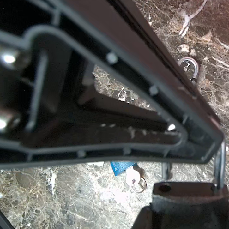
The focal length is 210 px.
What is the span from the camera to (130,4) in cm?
8.1

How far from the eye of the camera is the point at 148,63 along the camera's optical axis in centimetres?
6.2

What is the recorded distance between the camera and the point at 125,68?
0.211 feet

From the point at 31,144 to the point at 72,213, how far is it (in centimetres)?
27.5

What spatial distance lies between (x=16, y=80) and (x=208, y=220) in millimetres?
77

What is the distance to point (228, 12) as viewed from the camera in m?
0.250

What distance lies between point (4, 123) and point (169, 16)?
27.6 cm

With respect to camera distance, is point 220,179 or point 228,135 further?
point 228,135

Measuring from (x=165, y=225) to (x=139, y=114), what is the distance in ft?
0.138

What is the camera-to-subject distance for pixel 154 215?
0.086 metres

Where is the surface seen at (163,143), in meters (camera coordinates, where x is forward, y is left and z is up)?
(0.078, -0.018, -0.010)

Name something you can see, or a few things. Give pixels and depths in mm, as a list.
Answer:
- shackle (220,162): 79 mm

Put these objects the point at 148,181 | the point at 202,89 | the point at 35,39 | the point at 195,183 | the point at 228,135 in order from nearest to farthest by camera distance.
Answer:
the point at 35,39 < the point at 195,183 < the point at 228,135 < the point at 202,89 < the point at 148,181

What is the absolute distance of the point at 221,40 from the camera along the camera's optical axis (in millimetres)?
251

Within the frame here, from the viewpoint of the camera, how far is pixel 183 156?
0.078 m

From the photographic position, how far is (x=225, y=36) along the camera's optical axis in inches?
9.80

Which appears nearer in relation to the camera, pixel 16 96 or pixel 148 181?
pixel 16 96

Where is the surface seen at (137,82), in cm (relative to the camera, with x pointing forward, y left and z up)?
(6.6, -0.7, 0.9)
